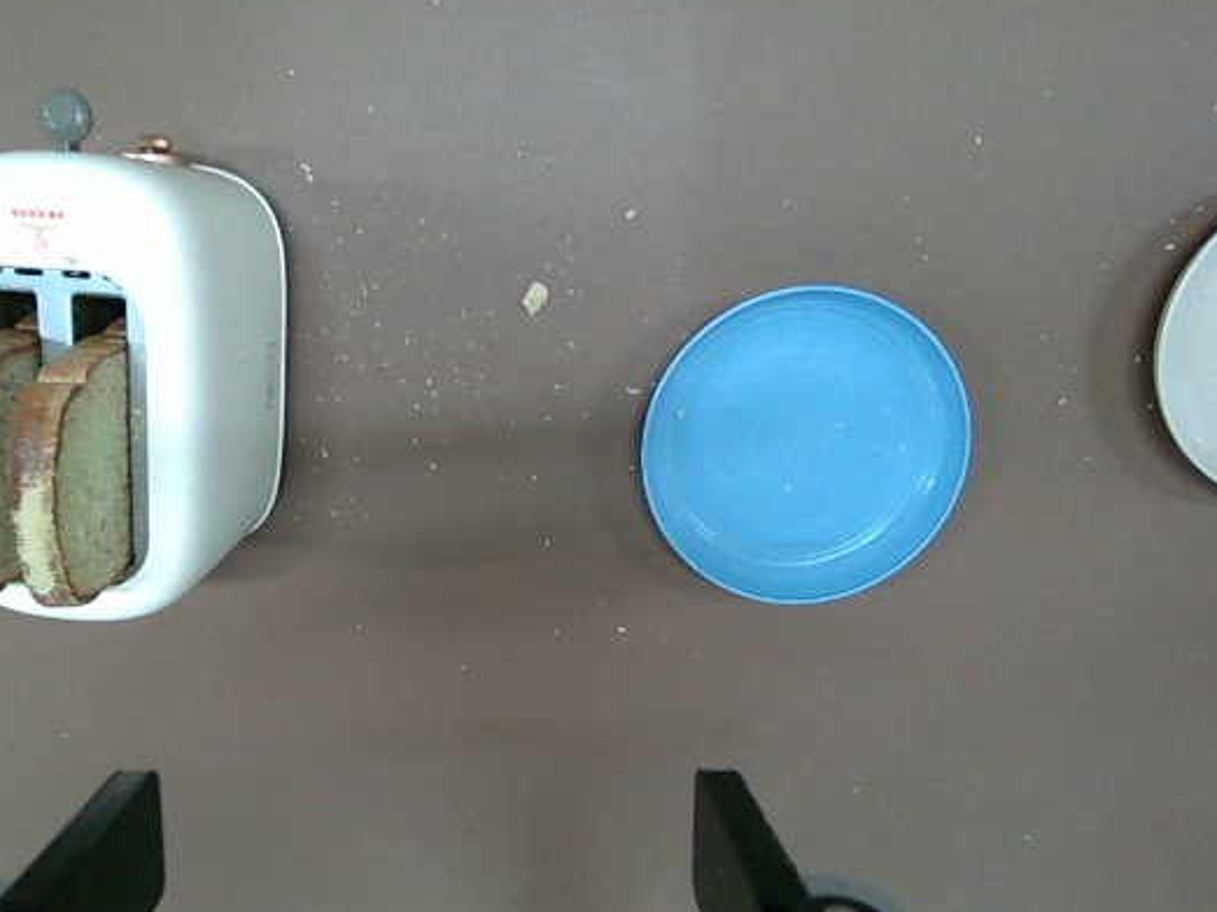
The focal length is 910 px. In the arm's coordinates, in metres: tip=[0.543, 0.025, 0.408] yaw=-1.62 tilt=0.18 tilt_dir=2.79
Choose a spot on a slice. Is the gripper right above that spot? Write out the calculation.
Slice: pixel (68, 437)
Where the gripper would land: (506, 377)
Gap right in the image ≈ -0.165 m
Gap up in the image ≈ 0.018 m (as if seen from straight overhead; perspective puts the point's pixel below the landing spot)
Image right, in the arm's axes = (cos(yaw), sin(yaw)) = (cos(-1.62), sin(-1.62)) = (-0.049, -0.999)
Image up, in the arm's axes = (-sin(yaw), cos(yaw)) = (0.999, -0.049)
Move = gap right × image right + gap up × image up = -0.165 × (-0.049, -0.999) + 0.018 × (0.999, -0.049) = (0.026, 0.164) m
Target = tip + move = (0.543, 0.025) + (0.026, 0.164) = (0.569, 0.189) m
Length of the move = √(0.026² + 0.164²) = 0.166 m
Lined up (within 0.02 m)? 0.166 ≥ 0.02, so no
